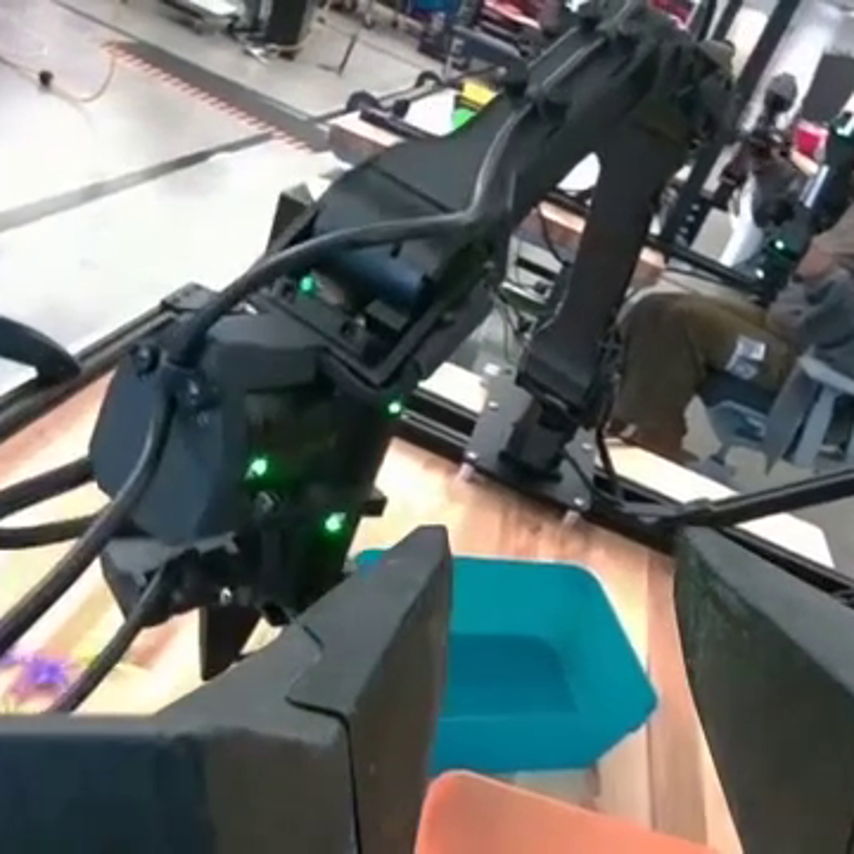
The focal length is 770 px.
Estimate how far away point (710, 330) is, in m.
1.776
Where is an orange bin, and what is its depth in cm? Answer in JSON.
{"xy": [487, 817], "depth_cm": 38.5}
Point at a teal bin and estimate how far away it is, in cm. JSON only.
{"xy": [572, 672], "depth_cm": 55.2}
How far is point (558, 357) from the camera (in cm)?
66.3
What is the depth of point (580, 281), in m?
0.604
